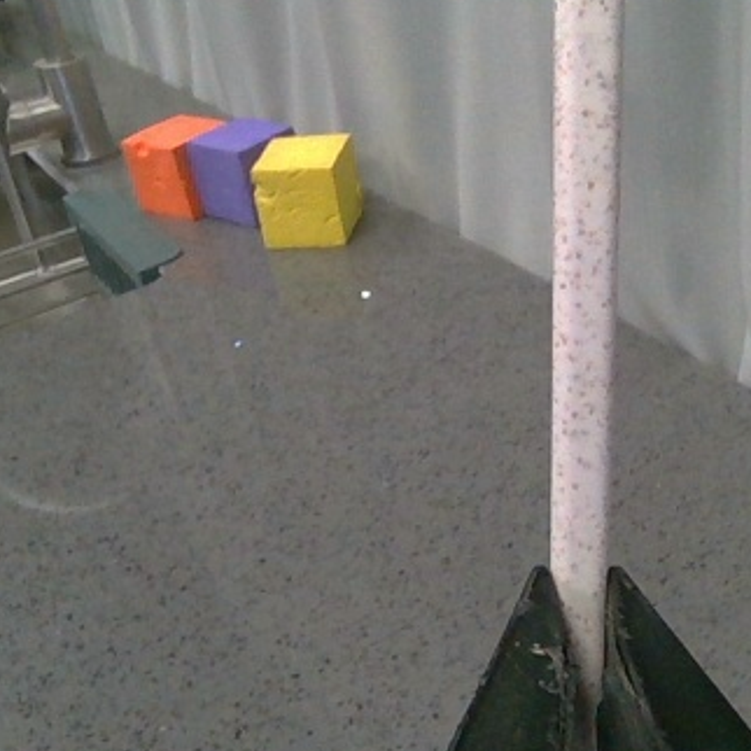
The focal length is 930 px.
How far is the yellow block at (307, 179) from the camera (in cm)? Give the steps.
Real span ~ 7.9 cm
Edge pixels: (305, 135), (310, 245)
Apparent span = sqrt((310 - 305)**2 + (245 - 135)**2) = 110 px
Depth = focal length * real span / apparent span = 930 * 7.9 / 110 = 66.8 cm
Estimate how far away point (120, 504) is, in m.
0.445
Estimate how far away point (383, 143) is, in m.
0.694
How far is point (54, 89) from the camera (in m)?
0.789
